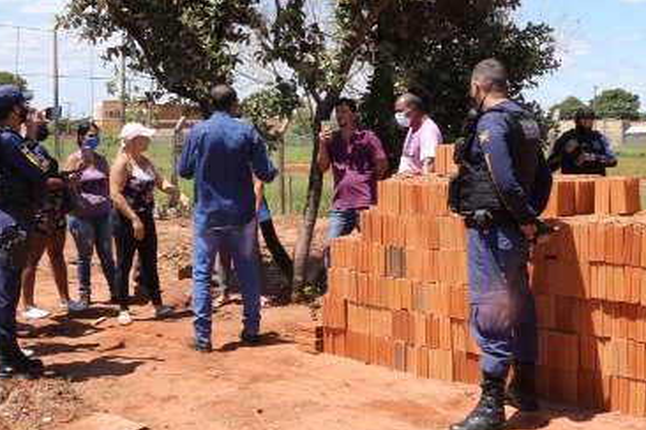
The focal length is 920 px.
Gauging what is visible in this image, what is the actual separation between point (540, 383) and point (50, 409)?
291 centimetres

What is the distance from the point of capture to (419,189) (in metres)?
5.97

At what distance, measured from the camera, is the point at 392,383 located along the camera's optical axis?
598cm

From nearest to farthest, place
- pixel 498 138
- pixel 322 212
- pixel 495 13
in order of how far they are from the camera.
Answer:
pixel 498 138, pixel 495 13, pixel 322 212

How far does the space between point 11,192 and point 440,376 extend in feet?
9.84

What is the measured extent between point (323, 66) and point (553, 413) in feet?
12.4

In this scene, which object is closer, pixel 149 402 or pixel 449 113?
pixel 149 402

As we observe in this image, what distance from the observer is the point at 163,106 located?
975cm

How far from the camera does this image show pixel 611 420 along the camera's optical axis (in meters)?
5.13

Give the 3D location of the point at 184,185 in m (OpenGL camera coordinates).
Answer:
(-3.22, 0.68, -21.35)

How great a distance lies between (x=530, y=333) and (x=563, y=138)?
3.79 metres

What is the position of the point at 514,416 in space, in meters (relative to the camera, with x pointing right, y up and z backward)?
(1.08, -1.14, -5.21)

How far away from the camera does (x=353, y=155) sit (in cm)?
757

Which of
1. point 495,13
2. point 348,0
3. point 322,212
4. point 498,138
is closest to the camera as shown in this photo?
point 498,138

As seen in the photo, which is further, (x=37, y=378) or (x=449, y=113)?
(x=449, y=113)

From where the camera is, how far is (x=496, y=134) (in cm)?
481

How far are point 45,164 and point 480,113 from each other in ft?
10.2

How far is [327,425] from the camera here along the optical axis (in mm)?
5075

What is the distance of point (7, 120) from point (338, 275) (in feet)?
8.09

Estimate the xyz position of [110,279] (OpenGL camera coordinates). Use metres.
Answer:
(-1.87, -0.56, -8.09)

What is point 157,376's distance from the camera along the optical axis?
6.04m

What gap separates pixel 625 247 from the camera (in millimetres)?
5026

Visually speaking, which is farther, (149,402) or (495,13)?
(495,13)
